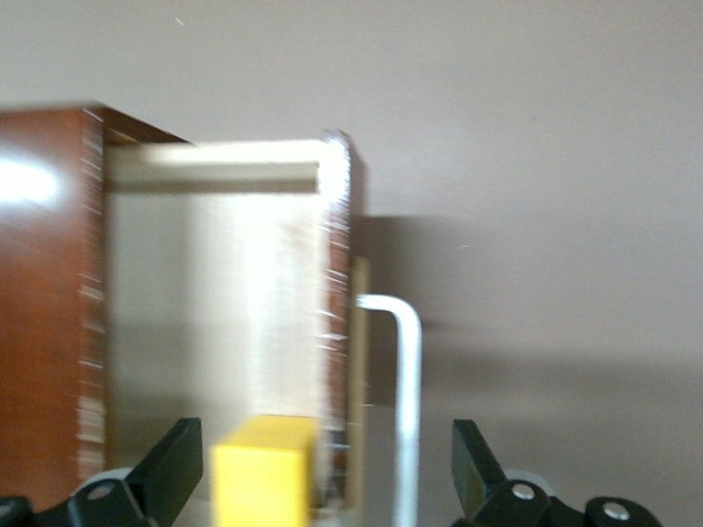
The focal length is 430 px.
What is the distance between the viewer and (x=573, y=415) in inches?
13.79

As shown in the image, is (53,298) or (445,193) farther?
(445,193)

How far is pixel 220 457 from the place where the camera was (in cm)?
23.1

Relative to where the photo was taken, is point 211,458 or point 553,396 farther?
point 553,396

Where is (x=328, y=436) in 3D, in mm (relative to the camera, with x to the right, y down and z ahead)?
(-13, 84, 211)

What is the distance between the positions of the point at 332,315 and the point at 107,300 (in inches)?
4.38

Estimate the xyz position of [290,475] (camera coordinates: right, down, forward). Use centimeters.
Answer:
(-3.4, 10.9, 22.1)

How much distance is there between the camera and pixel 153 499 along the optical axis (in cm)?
11.6

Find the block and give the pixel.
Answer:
(263, 483)

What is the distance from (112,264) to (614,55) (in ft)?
1.270

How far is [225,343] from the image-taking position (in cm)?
27.8

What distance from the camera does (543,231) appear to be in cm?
35.0

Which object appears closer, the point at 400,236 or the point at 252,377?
the point at 252,377

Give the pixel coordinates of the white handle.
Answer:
(404, 395)

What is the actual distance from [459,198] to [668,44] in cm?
19.3

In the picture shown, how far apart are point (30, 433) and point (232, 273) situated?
13.1cm

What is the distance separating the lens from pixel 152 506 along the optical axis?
0.116 metres

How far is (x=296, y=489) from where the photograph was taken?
8.69 inches

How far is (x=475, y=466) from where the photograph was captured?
0.117m
